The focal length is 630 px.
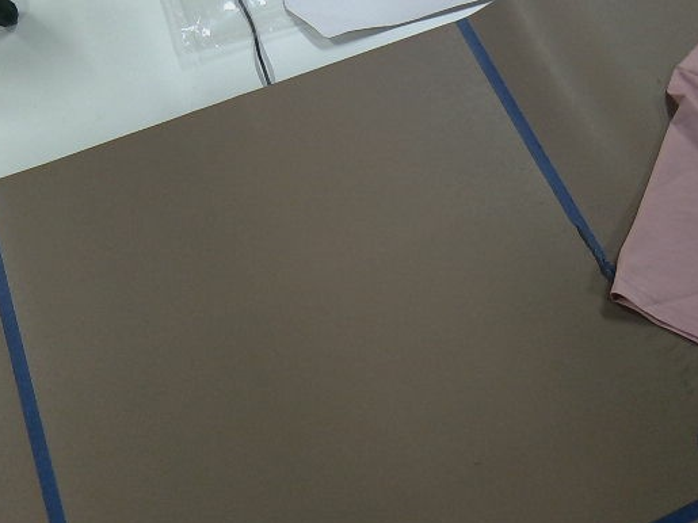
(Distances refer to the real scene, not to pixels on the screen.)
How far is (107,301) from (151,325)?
0.120 ft

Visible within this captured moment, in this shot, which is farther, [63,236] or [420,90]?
[420,90]

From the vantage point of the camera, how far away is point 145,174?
0.477 metres

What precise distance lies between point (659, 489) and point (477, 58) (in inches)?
13.45

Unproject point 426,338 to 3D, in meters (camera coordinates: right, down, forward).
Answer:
(0.053, 0.053, 0.434)

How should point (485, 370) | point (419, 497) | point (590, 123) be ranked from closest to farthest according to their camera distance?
point (419, 497), point (485, 370), point (590, 123)

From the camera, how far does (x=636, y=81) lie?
0.501m

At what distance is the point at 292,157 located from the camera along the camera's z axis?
480mm

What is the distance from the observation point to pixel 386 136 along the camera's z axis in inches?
19.14

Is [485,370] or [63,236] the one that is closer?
[485,370]

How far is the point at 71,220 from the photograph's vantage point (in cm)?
46.5

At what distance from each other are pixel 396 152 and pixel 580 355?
19.9cm

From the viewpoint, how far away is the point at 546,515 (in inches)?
15.57

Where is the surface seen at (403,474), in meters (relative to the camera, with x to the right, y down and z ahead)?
(0.035, 0.137, 0.405)

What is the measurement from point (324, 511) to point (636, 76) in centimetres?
40.6

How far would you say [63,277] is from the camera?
45.0cm

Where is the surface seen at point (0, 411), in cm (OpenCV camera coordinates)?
(-23.1, 9.9, 42.0)

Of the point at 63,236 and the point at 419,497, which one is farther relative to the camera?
the point at 63,236

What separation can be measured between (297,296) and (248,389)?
0.072 metres

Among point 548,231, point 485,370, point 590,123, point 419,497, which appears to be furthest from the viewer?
point 590,123

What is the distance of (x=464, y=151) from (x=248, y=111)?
170 mm

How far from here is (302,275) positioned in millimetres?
449

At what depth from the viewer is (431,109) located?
49.4cm
